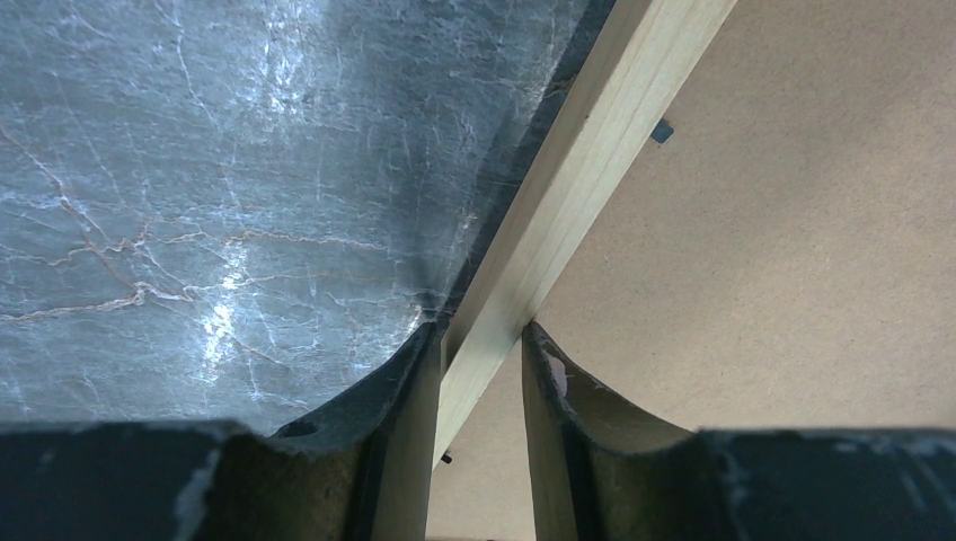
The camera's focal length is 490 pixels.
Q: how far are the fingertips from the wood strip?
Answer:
The Euclidean distance from the gripper fingertips to the wood strip is 9.2 centimeters.
